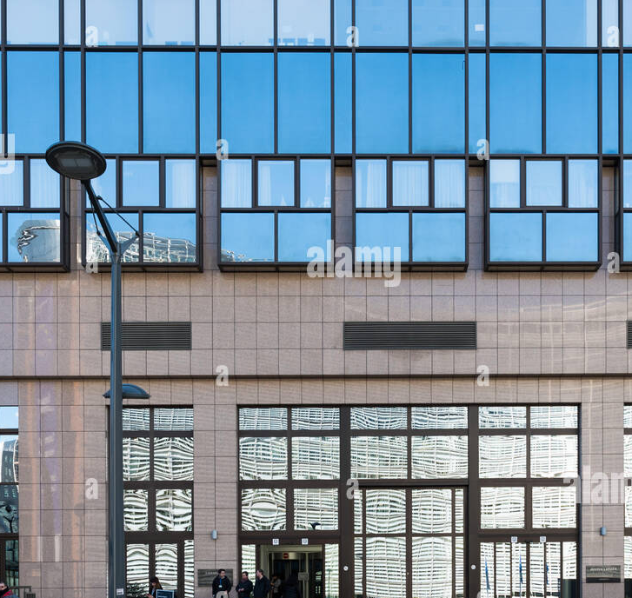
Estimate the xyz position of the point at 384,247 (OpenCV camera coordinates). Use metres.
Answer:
(2.08, -1.56, 33.99)

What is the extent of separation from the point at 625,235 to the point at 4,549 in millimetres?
20967

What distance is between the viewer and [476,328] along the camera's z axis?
34.2 m

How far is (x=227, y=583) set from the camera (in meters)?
30.8

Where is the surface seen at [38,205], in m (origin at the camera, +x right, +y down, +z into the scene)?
(-8.22, -2.77, 33.78)

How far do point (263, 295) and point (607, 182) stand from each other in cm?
1100

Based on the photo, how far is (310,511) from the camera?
3471 cm

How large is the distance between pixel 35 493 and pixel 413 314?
1264 centimetres

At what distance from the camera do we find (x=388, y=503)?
3485 centimetres

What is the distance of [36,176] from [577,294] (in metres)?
16.7

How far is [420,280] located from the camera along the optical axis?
3423 centimetres

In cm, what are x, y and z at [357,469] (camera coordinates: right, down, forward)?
(130, 529, 3489)

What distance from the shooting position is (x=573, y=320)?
34.2 meters

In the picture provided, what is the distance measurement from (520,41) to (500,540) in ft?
50.2

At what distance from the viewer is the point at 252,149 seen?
34107mm

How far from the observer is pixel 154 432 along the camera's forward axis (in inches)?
1373

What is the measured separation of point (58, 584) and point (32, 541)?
1497 millimetres

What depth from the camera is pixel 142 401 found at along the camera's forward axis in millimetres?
34966
